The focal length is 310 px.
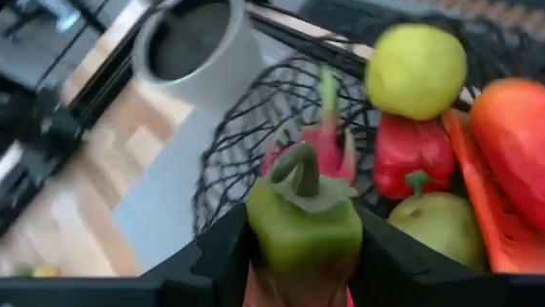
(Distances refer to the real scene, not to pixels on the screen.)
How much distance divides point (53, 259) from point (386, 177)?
0.56 m

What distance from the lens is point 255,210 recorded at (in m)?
0.09

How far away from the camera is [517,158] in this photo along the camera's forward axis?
0.640 feet

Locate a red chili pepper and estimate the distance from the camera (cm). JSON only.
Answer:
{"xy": [415, 156], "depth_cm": 25.8}

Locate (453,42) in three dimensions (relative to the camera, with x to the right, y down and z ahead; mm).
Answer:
(135, -82, 238)

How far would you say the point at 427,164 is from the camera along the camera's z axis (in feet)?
0.83

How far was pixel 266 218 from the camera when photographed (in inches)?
3.37

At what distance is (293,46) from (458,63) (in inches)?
9.70

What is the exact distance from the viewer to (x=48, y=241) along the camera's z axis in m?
0.54

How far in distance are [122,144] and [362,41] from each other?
1.463ft

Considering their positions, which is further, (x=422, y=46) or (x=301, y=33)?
(x=301, y=33)

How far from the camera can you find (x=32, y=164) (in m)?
0.55

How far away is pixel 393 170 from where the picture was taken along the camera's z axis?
0.27 meters

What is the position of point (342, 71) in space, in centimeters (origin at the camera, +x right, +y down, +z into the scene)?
(8.7, -10.1, 39.5)

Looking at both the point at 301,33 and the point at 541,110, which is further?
the point at 301,33

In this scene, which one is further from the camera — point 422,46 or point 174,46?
point 174,46

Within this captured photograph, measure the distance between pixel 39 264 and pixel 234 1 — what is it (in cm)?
54.7

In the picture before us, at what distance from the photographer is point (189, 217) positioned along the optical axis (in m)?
0.43
